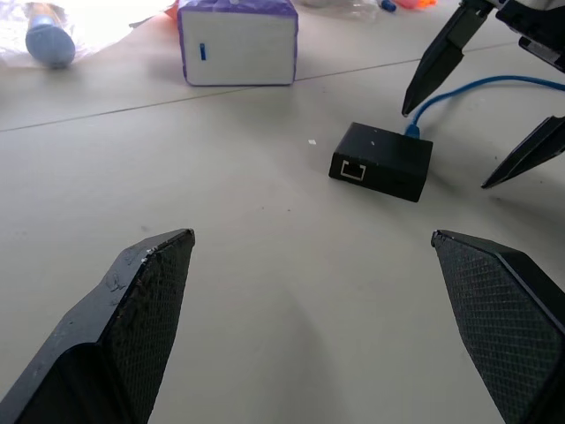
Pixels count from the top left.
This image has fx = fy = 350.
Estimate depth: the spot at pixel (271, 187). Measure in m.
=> 0.209 m
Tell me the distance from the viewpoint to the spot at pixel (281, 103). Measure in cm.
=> 28.8 cm
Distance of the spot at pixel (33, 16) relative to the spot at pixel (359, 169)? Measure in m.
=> 0.288 m
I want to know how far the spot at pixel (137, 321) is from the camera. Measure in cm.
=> 6.5 cm
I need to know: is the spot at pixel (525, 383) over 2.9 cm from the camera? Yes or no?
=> yes
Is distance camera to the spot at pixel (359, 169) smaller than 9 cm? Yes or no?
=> no
